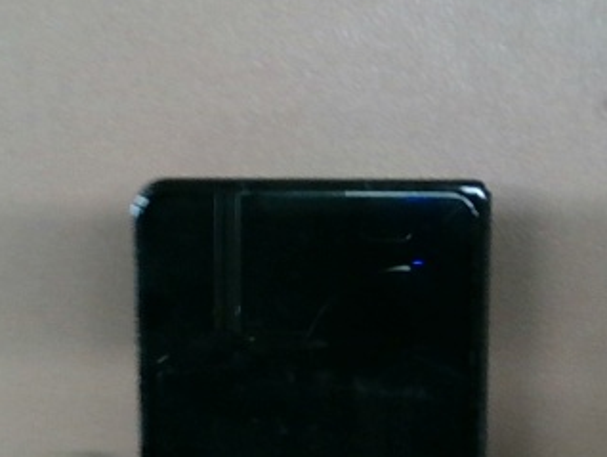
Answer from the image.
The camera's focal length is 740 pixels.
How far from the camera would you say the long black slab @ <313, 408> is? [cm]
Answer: ~14.5 centimetres
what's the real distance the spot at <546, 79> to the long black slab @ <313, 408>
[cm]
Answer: ~7.8 centimetres
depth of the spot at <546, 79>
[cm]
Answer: ~14.2 centimetres
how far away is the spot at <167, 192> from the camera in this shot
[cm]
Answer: ~14.4 centimetres
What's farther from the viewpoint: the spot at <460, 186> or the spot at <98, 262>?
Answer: the spot at <98, 262>
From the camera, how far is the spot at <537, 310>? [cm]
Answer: ~14.8 centimetres
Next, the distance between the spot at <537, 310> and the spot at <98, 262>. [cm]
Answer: ~9.3 centimetres
